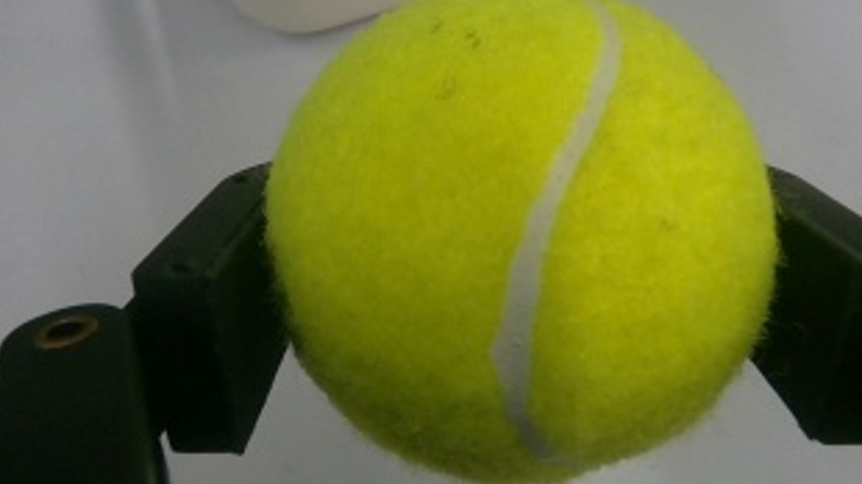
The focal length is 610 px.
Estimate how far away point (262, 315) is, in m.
0.084
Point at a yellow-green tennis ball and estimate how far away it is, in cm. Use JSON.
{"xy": [521, 235], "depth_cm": 6.1}
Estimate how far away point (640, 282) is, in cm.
6.2
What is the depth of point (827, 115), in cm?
25.2
